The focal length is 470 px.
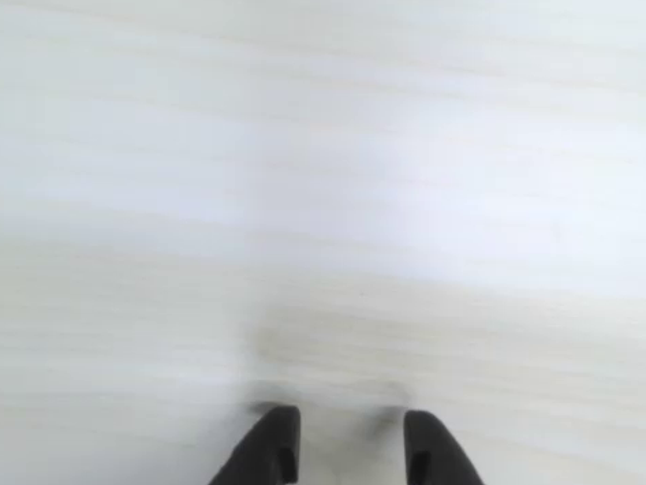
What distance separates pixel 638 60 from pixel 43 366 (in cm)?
19.3

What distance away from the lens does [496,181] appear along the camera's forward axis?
0.458 feet

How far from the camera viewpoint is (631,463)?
0.456 feet

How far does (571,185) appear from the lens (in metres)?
0.14

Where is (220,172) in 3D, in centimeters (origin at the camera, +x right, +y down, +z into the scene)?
(-2.9, -2.0, 13.7)

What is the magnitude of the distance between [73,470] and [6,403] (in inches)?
1.06

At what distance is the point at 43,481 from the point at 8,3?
0.14 meters

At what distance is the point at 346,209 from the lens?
0.14 metres

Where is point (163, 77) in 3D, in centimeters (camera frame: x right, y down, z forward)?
(-4.5, -4.6, 13.7)

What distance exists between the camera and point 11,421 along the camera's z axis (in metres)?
0.13

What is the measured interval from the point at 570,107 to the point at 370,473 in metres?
0.12

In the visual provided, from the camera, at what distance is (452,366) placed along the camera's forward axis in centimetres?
13.8

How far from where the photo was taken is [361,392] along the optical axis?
5.38 inches

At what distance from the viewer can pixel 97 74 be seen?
0.447 ft

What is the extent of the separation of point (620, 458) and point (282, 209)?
126 mm

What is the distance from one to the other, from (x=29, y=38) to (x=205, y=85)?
50 millimetres

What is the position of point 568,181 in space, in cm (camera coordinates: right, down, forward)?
(7.1, -1.7, 14.0)

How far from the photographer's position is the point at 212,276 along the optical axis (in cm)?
13.6
